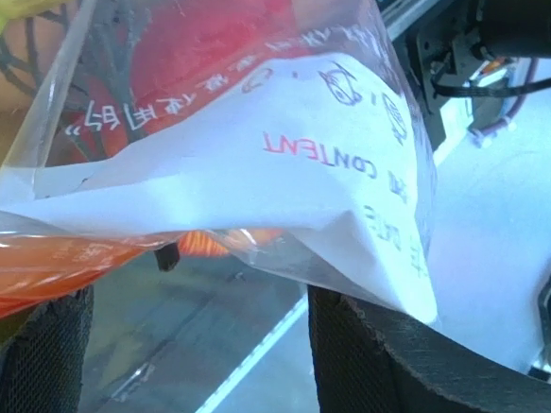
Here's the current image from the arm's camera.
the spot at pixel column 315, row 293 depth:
13.4 centimeters
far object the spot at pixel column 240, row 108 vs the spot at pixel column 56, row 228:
the spot at pixel column 240, row 108
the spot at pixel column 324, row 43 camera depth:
14.8 centimeters
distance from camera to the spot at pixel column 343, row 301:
11.3 centimeters
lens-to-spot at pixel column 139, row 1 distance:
16.4 centimeters
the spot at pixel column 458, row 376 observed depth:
8.1 centimeters
